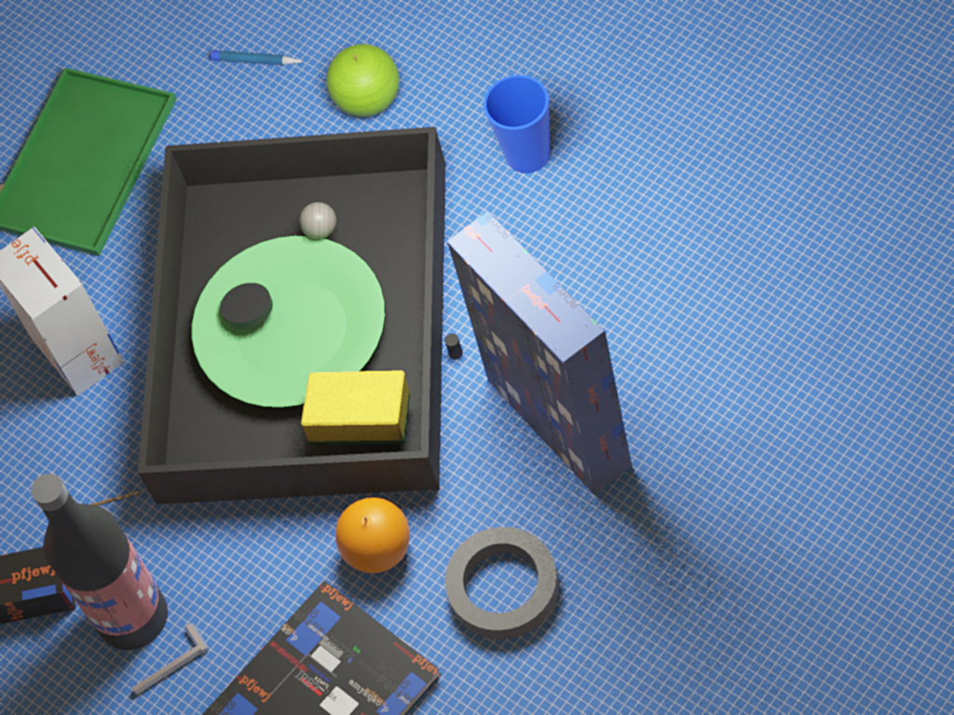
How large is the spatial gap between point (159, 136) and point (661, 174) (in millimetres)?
577

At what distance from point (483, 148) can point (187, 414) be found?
1.458 feet

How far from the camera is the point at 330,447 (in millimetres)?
2629

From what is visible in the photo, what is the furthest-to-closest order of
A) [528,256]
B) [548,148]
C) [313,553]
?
[548,148], [313,553], [528,256]

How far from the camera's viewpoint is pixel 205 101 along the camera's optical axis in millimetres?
2871

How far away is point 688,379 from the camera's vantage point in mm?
2611

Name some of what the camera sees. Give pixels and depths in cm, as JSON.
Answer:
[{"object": "bottle", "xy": [100, 568], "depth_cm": 239.1}, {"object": "cap", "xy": [246, 305], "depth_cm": 269.3}]

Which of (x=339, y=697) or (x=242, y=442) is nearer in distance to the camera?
(x=339, y=697)

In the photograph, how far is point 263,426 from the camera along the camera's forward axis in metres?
2.65

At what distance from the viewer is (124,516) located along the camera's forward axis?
2.63m

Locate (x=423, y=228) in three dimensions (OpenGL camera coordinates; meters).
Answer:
(-0.058, 0.141, -2.743)

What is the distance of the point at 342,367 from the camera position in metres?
2.66

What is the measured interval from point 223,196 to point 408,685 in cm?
63.6

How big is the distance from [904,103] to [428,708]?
0.85m

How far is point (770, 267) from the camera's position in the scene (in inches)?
104.77

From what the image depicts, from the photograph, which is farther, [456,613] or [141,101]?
[141,101]

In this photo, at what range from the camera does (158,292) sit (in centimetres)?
266.5

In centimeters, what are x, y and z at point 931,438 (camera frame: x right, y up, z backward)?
(45.9, -8.1, -253.9)
